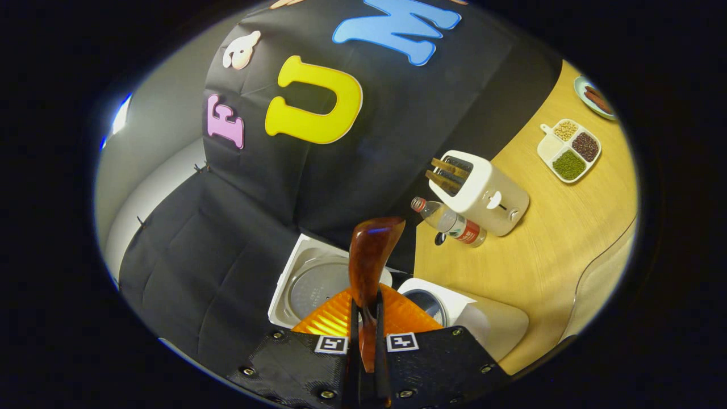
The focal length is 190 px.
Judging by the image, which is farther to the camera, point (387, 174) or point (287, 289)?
point (387, 174)

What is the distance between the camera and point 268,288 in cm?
69.4

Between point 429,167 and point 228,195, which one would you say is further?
point 228,195

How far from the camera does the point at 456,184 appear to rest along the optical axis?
0.337 m

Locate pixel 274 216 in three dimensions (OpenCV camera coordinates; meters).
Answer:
(-0.480, 0.050, 0.886)

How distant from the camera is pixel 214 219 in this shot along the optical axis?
73.7 cm

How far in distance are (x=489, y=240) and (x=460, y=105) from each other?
415 millimetres

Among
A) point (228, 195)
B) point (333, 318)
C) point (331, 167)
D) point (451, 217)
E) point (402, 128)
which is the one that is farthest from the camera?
point (228, 195)

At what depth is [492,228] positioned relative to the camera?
316 mm

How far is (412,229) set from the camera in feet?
2.428

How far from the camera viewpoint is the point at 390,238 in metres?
0.090

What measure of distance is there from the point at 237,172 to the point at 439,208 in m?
0.897

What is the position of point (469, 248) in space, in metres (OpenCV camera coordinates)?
(0.291, 0.128, 0.433)

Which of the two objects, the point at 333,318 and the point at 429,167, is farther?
the point at 429,167

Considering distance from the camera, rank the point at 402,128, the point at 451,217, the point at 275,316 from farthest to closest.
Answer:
1. the point at 402,128
2. the point at 451,217
3. the point at 275,316

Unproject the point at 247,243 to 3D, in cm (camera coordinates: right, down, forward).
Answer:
(-59.5, 20.5, 77.3)

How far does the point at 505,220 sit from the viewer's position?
0.288 m

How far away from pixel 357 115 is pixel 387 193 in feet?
1.046

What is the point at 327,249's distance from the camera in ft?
1.063

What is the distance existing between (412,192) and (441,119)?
29.6 centimetres

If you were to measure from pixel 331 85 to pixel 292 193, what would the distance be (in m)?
0.511

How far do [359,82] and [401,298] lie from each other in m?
0.544

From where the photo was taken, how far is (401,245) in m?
0.807
